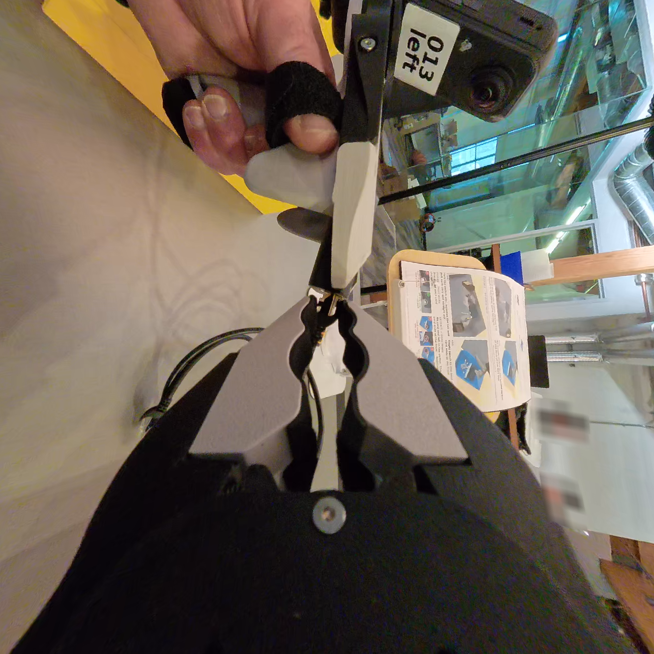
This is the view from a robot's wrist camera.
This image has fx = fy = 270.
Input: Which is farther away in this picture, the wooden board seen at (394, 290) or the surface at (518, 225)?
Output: The surface at (518, 225).
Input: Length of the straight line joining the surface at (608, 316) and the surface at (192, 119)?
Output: 182.3 in.
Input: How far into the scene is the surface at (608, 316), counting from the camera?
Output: 128.5 in.
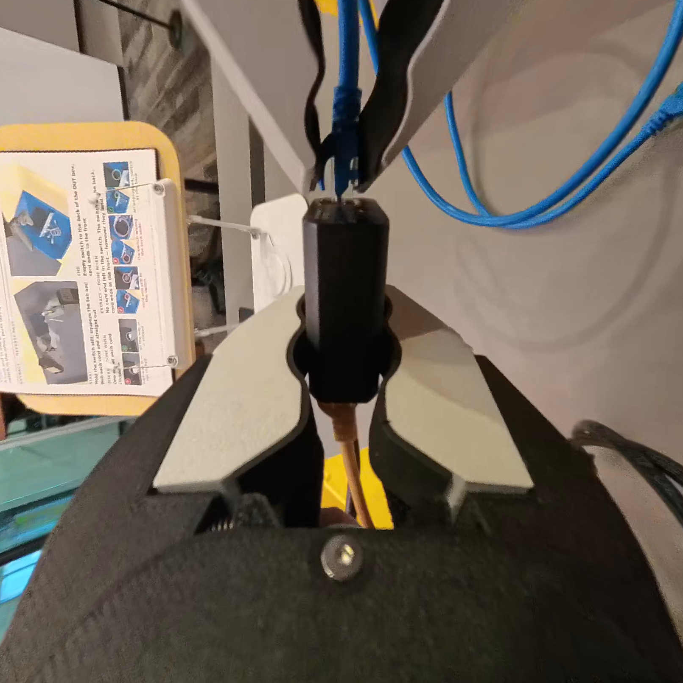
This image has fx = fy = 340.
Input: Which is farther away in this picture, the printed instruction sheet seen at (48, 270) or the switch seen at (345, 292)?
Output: The printed instruction sheet.
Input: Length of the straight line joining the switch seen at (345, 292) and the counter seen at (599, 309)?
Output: 8.9 in.
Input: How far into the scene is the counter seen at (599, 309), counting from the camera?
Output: 9.0 in.
